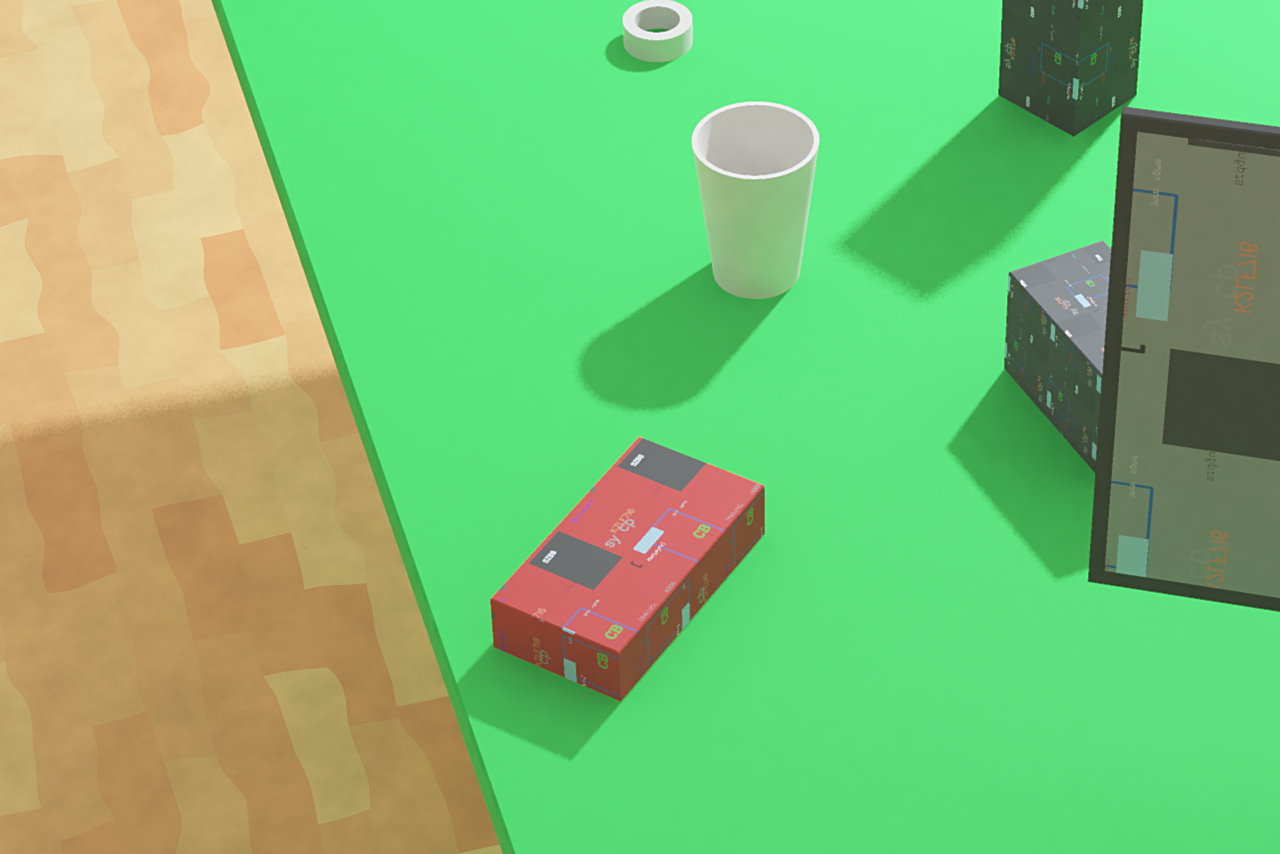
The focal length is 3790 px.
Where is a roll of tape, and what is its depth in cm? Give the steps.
Location: (656, 19)
Opposite edges: (623, 31), (691, 31)
Span in the image = 691 - 623 = 68 px
Real span ≈ 4.7 cm
Depth = focal length × real span / span in the image = 3790 × 4.7 / 68 = 262.0 cm
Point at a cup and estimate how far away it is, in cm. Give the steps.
Location: (755, 194)
Opposite edges: (755, 102), (755, 298)
Span in the image = 298 - 102 = 196 px
Real span ≈ 12.5 cm
Depth = focal length × real span / span in the image = 3790 × 12.5 / 196 = 241.7 cm
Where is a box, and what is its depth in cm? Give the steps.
Location: (628, 568)
Opposite edges: (568, 514), (690, 619)
Span in the image = √((690 - 568)² + (619 - 514)²) = 161 px
Real span ≈ 9.6 cm
Depth = focal length × real span / span in the image = 3790 × 9.6 / 161 = 226.0 cm
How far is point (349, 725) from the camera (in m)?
3.046
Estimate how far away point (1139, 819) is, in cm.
208.4
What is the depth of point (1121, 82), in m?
2.557
